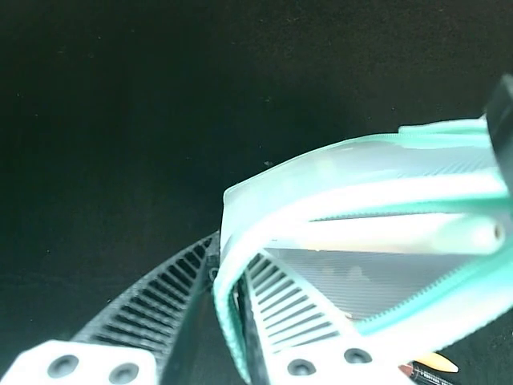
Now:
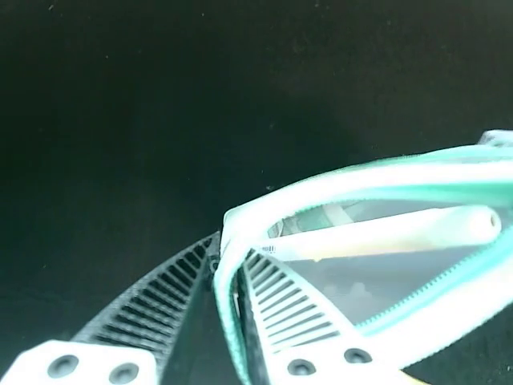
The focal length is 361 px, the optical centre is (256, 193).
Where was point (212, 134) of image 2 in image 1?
[201, 79]
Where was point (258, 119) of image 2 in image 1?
[253, 58]
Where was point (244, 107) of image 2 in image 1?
[236, 44]
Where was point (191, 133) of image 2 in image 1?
[175, 79]
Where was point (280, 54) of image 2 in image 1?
out of view
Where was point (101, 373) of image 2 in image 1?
on the gripper
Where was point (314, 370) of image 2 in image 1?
on the gripper
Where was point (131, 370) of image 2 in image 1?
on the gripper
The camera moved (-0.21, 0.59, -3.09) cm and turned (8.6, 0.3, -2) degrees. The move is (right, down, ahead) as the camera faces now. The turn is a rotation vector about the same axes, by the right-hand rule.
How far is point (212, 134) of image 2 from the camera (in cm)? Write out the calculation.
Match in image 1: (201, 79)
Lens distortion: small
With the camera's turn undone = (201, 79) rotated by (-8.6, -0.3, 2) degrees = (204, 134)
Parallax in x = 204 - 212 = -8 px, too small to triangulate
Estimated depth ~ 27.9 cm
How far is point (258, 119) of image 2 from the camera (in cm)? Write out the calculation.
Match in image 1: (253, 58)
Lens distortion: small
With the camera's turn undone = (253, 58) rotated by (-8.6, -0.3, 2) degrees = (255, 117)
Parallax in x = 255 - 258 = -3 px, too small to triangulate
Estimated depth ~ 28.0 cm
